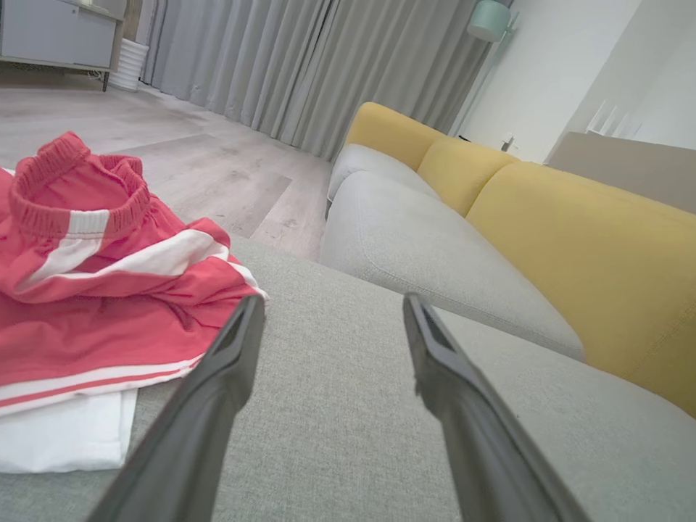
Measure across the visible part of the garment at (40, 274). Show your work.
Actual span ≈ 12.6 cm
Edge pixels: (16, 172), (70, 397)
Apparent span = √((70 − 16)² + (397 − 172)²) = 231 px
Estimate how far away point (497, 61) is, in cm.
289.4
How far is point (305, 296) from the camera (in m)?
0.367
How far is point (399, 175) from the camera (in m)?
1.872
